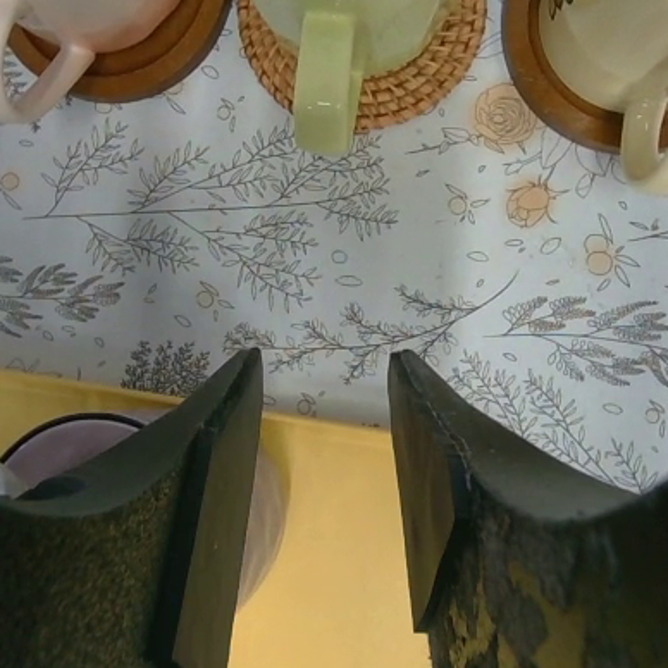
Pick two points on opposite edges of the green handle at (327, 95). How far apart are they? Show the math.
Actual span ≈ 3.9 cm
Edges: (321, 154), (336, 15)
Apparent span = √((336 − 321)² + (154 − 15)²) = 140 px
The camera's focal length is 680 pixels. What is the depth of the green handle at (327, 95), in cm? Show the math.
Depth = focal length × actual span / apparent span = 680 × 3.9 / 140 = 18.9 cm
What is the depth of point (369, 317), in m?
0.292
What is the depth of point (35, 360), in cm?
30.7
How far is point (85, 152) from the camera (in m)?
0.305
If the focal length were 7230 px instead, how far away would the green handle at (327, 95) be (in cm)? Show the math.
Depth = focal length × actual span / apparent span = 7230 × 3.9 / 140 = 201.4 cm
